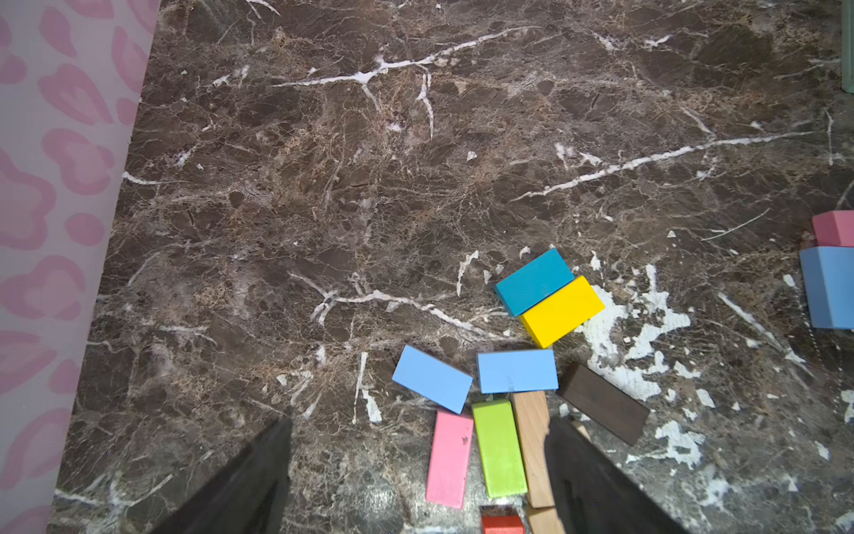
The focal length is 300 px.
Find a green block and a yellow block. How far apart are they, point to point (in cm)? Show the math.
Green block: at (493, 414), depth: about 23.4 cm
Yellow block: at (574, 305), depth: about 24.5 cm
Difference across the image: about 10.4 cm
Depth difference = 24.5 - 23.4 = 1.1 cm
Total distance = sqrt(difference across the image^2 + depth difference^2) = sqrt(10.4^2 + 1.1^2) = 10.5 cm
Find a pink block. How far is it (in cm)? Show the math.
Position in the image: (452, 438)
Edge pixels: (431, 456), (468, 461)
Size in the image = sqrt((468 - 431)^2 + (461 - 456)^2) = 37 px
Actual size: about 2.8 cm
Depth = focal length * actual size / size in the image = 300 * 2.8 / 37 = 22.7 cm
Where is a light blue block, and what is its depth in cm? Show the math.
Position in the image: (422, 373)
Edge pixels: (398, 361), (466, 396)
Size in the image = sqrt((466 - 398)^2 + (396 - 361)^2) = 76 px
Actual size: about 6.0 cm
Depth = focal length * actual size / size in the image = 300 * 6.0 / 76 = 23.7 cm
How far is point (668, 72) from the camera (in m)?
0.296
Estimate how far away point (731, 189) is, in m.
0.269
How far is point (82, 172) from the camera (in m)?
0.325
